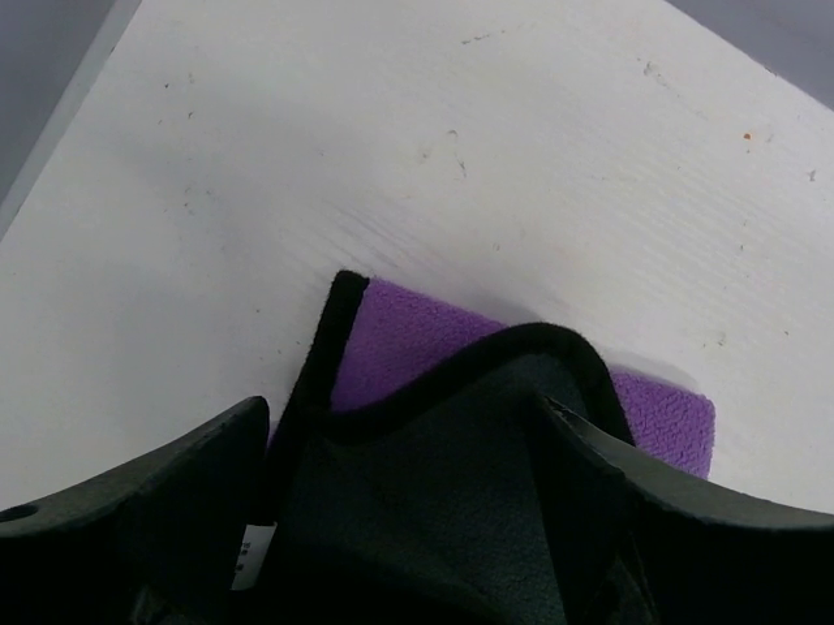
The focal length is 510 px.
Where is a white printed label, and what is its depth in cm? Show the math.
Location: (258, 534)
Endpoints: (240, 589), (261, 526)
Size in pixels = √((261 − 240)² + (589 − 526)²) = 66 px
Actual size ≈ 1.8 cm
Depth = focal length × actual size ÷ size in pixels = 510 × 1.8 ÷ 66 = 13.9 cm
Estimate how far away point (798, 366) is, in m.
0.17
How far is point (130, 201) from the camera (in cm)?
16.5
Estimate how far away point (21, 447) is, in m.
0.17
